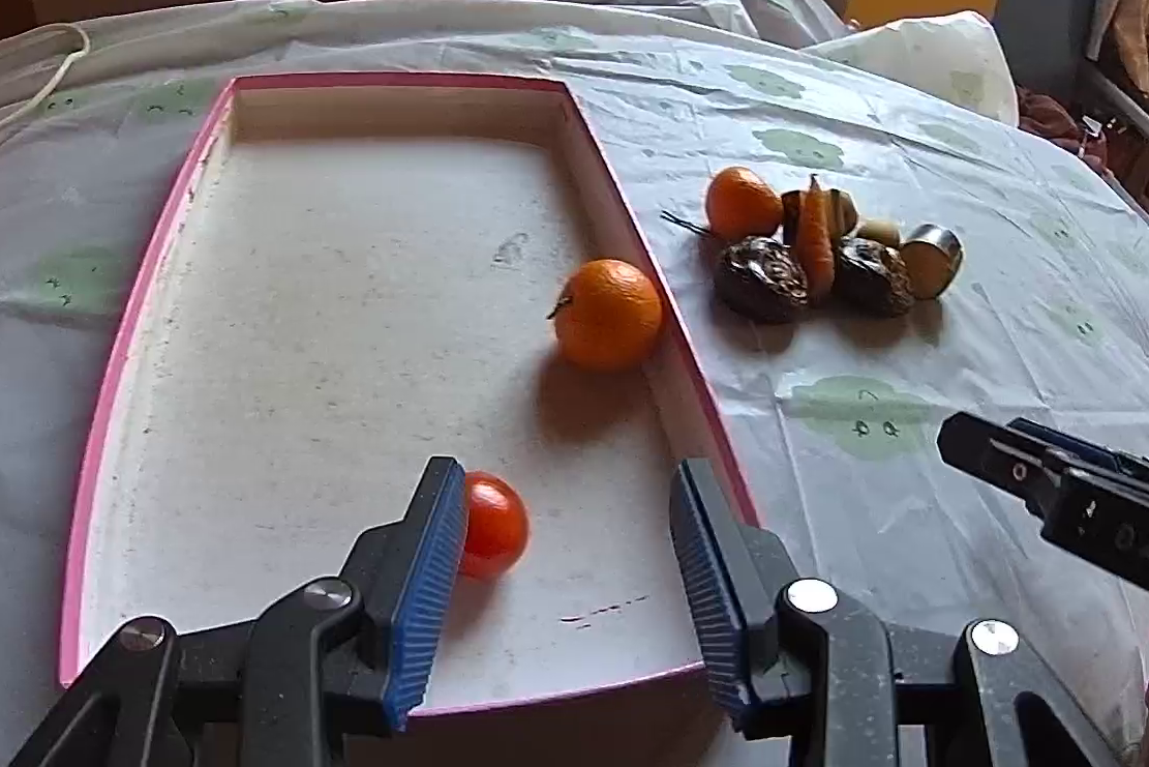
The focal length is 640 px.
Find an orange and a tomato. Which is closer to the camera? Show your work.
Orange: at (607, 317), depth: about 21.1 cm
Tomato: at (497, 523), depth: about 15.8 cm
Depths: 15.8 < 21.1
Closer: tomato
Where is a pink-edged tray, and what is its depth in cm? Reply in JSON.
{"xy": [360, 257], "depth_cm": 25.3}
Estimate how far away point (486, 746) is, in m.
0.136
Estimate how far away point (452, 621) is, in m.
0.159
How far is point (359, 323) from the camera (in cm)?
22.8
